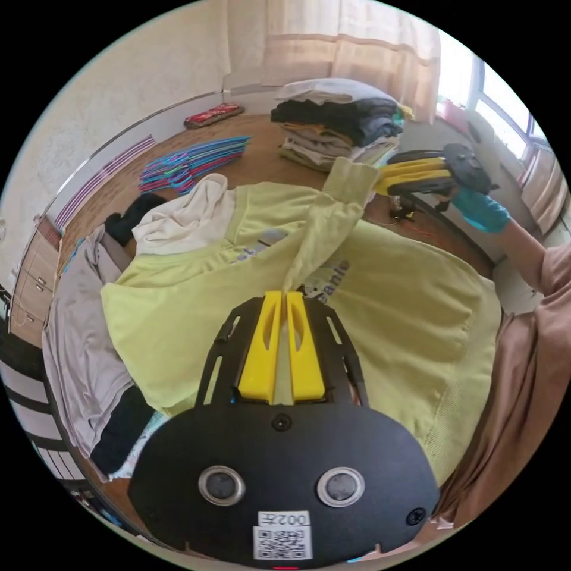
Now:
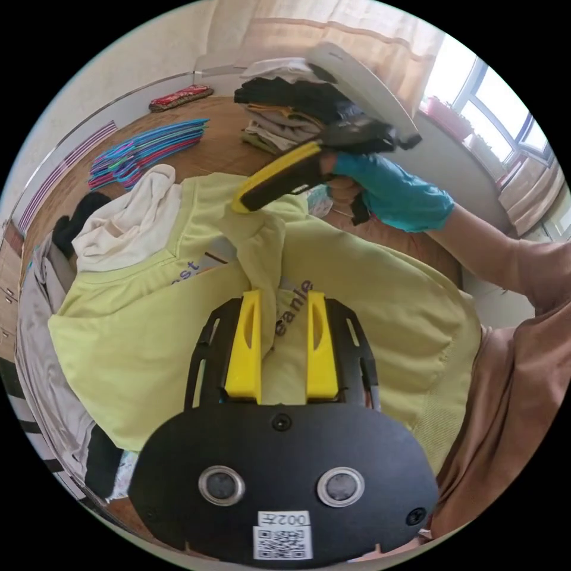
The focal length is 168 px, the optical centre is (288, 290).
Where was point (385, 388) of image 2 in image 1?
[414, 357]
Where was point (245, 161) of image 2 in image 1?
[286, 172]
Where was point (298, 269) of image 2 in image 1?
[337, 254]
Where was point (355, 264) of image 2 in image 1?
[383, 249]
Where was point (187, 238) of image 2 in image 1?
[243, 231]
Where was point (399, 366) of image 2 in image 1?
[426, 337]
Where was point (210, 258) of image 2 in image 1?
[264, 245]
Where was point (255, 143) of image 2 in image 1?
[292, 157]
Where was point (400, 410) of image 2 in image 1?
[428, 379]
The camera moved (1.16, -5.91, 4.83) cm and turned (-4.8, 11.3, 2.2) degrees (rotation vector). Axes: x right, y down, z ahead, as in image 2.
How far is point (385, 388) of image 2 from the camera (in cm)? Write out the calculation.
Same point in image 1: (414, 357)
Lens distortion: too large to triangulate
Estimated depth ≈ 18.3 cm
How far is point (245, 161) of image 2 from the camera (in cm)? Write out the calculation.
Same point in image 1: (286, 172)
Lens distortion: too large to triangulate
Estimated depth ≈ 41.7 cm
